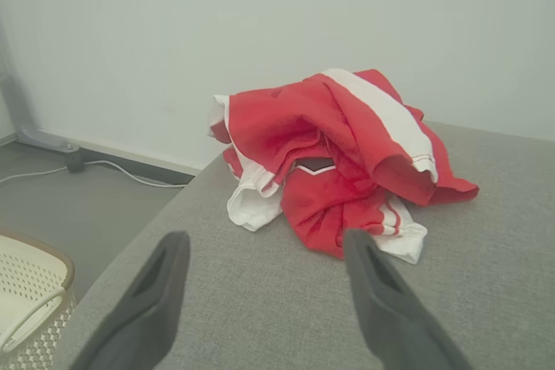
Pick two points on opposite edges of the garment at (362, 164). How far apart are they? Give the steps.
Physical size ~ 21.4 cm
Endpoints: (223, 153), (451, 171)
Size in pixels = sqrt((451 - 223)**2 + (171 - 153)**2) = 229 px
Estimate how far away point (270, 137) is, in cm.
32.0
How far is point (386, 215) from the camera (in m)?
0.308
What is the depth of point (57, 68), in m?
1.035
